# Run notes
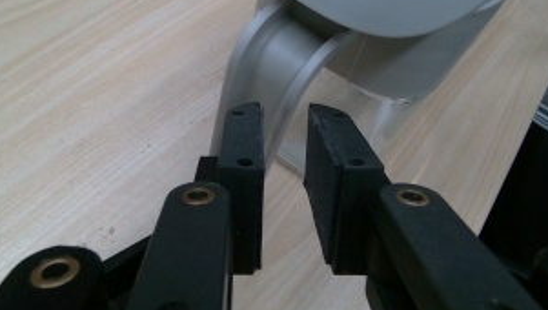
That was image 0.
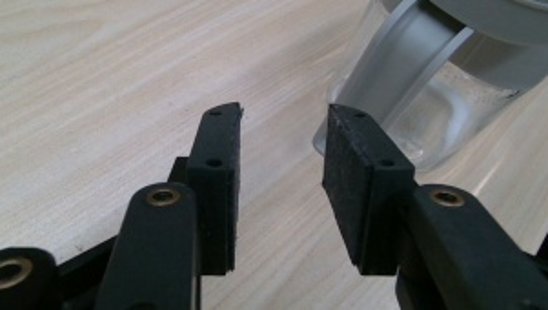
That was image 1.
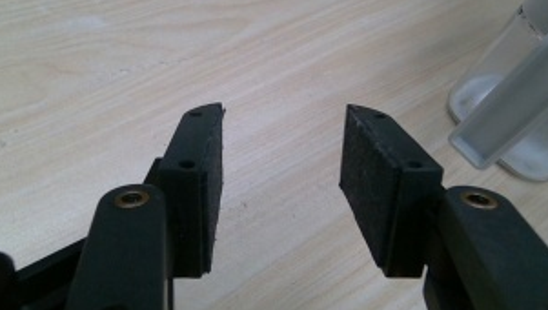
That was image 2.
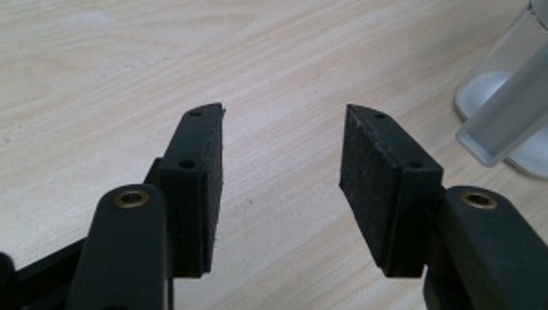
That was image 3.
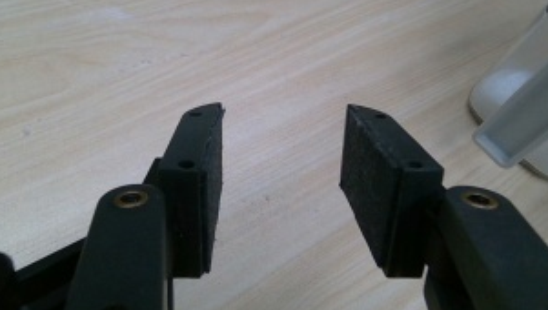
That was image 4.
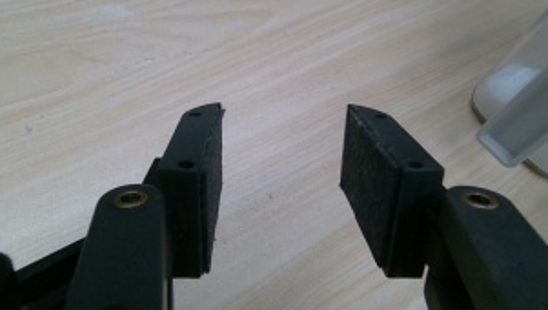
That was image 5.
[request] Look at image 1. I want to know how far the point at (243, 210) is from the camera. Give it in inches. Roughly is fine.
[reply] 7 inches
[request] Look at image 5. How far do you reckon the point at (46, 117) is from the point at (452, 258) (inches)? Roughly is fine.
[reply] 7 inches
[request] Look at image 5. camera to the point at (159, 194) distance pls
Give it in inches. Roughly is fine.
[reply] 3 inches
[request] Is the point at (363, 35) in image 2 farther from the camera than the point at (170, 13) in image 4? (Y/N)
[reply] Y
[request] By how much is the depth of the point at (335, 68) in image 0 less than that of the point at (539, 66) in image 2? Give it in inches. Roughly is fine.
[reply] 1 inch
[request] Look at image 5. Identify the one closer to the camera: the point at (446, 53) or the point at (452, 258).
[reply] The point at (452, 258)
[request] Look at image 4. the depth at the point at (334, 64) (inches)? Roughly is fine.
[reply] 9 inches
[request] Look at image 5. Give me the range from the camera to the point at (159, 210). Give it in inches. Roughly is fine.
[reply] 3 inches
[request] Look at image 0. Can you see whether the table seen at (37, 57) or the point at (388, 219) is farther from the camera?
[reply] The table seen at (37, 57)
